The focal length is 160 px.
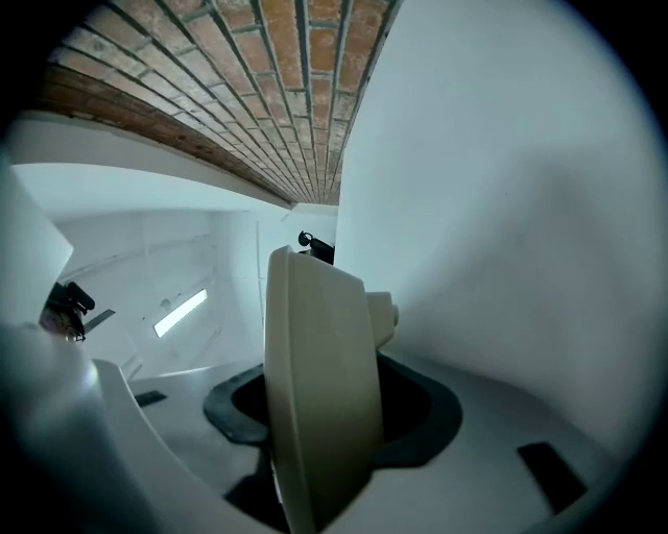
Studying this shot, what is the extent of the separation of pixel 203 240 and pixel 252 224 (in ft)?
3.354

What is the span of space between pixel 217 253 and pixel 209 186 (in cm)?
276.4

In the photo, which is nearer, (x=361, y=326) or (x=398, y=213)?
(x=361, y=326)

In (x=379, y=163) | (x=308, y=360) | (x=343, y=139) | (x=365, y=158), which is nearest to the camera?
(x=308, y=360)

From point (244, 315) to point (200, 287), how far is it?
1.165m

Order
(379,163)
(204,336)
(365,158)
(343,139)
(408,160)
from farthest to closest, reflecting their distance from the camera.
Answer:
(204,336) > (343,139) > (365,158) > (379,163) > (408,160)

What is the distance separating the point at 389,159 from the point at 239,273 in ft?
11.398

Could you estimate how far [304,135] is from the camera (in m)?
0.448

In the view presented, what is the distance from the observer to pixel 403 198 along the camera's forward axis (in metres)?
0.117

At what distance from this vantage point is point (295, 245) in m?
2.863

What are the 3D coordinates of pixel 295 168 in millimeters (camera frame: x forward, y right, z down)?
(847, -232, -623)

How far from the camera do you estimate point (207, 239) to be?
2.571m

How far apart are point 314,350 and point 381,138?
0.240m

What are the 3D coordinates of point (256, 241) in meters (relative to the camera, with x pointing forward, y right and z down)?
(2.789, -1.478, -0.553)

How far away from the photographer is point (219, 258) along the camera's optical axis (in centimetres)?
281.8

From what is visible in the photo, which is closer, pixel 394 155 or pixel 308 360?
pixel 308 360

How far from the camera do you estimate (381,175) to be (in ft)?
0.555

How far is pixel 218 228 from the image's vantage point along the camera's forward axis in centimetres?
265.2

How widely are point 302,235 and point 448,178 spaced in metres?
2.044

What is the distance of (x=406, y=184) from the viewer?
110 mm

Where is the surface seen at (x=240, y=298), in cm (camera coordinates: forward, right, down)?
(314.0, -205.3, 62.5)

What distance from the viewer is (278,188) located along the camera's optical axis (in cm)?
148.1

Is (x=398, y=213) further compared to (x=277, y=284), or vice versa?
(x=398, y=213)
